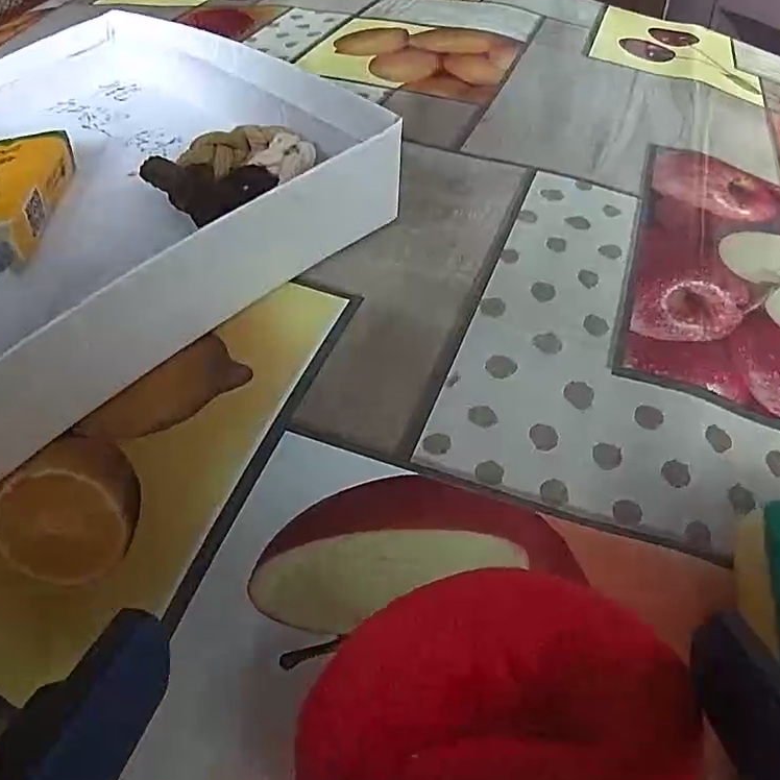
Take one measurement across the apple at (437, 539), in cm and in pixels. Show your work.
Physical size ≈ 7.6 cm
Endpoints: (248, 579), (541, 518)
Size in pixels = √((541 − 248)² + (579 − 518)²) = 299 px
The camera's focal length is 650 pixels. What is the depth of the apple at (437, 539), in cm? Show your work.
Depth = focal length × physical size / size in pixels = 650 × 7.6 / 299 = 16.5 cm
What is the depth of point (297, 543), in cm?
15.7
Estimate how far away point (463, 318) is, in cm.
20.7
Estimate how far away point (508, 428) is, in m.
0.182
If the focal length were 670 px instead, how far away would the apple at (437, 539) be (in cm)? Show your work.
Depth = focal length × physical size / size in pixels = 670 × 7.6 / 299 = 17.0 cm
